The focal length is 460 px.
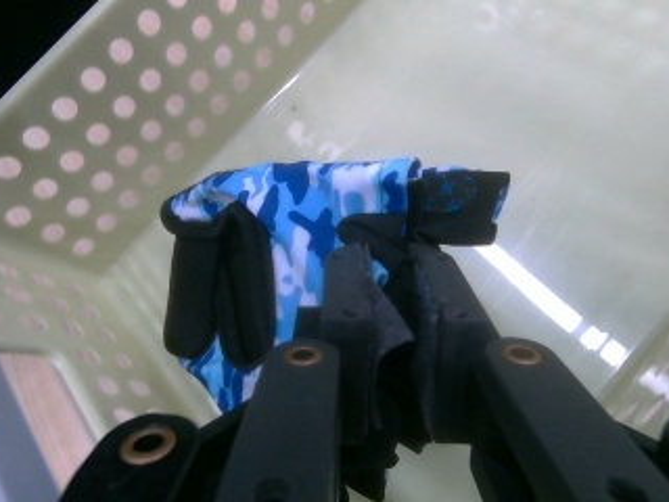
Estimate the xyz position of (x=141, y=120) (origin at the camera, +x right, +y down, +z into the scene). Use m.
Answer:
(-0.081, -0.055, 0.192)

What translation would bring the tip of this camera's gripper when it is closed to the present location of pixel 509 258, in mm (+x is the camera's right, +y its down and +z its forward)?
(54, -4, 55)

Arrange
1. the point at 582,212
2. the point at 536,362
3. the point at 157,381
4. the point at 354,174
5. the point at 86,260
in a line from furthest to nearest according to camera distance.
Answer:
the point at 86,260
the point at 157,381
the point at 582,212
the point at 354,174
the point at 536,362

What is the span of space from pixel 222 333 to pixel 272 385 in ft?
0.241

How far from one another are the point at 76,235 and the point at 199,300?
0.339ft

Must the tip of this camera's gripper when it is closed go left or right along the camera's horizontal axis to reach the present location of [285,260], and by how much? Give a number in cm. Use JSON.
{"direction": "left", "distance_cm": 2.2}

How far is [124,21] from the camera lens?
165mm

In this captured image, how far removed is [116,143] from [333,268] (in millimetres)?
148

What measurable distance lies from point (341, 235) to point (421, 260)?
0.018 meters

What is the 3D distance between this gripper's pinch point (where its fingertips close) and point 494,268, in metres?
0.073

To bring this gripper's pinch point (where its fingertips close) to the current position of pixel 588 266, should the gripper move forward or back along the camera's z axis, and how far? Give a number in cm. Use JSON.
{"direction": "forward", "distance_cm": 4.5}

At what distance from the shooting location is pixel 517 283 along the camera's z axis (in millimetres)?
163

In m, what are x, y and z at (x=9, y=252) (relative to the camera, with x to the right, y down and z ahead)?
(-0.132, 0.000, 0.185)

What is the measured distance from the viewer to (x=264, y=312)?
0.364 feet

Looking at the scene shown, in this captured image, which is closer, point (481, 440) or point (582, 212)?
point (481, 440)

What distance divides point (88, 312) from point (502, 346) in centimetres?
18.6

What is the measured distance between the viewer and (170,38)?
0.180 metres

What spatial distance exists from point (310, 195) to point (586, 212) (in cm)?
11.6

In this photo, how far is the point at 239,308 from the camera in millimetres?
122

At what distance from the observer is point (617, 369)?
14.4cm

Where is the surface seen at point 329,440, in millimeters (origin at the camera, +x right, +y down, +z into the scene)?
(-1, 22, 53)

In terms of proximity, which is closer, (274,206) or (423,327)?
(423,327)

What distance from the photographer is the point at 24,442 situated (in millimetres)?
119

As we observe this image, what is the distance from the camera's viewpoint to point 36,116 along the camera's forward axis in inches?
6.52

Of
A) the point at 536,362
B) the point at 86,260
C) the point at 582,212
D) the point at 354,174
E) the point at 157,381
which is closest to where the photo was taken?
the point at 536,362

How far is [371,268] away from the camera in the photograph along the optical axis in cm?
8.9
